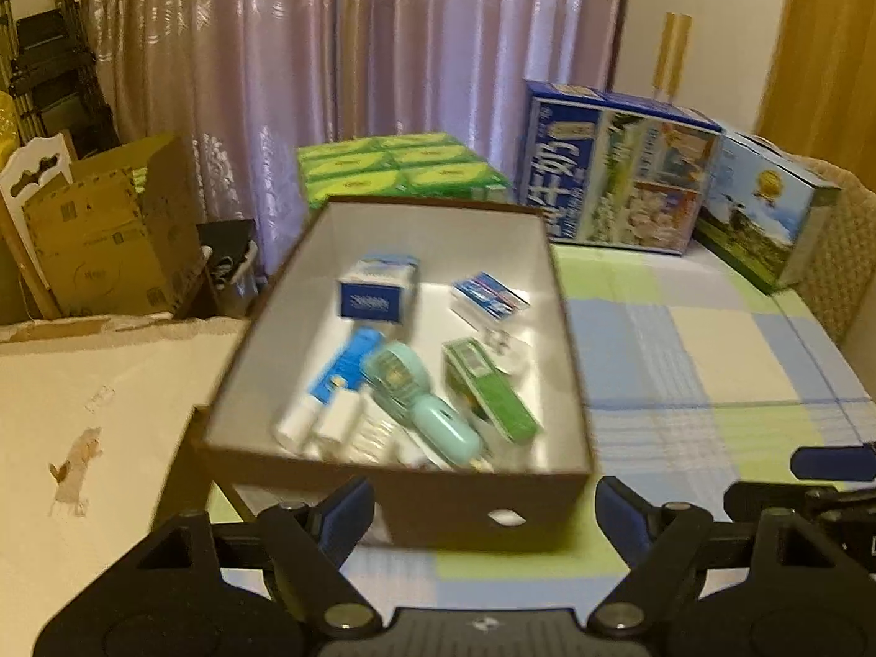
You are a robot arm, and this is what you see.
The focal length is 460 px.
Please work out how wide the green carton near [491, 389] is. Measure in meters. 0.039 m.
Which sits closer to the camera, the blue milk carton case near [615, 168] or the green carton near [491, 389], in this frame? The green carton.
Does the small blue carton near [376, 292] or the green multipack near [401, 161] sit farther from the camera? The green multipack.
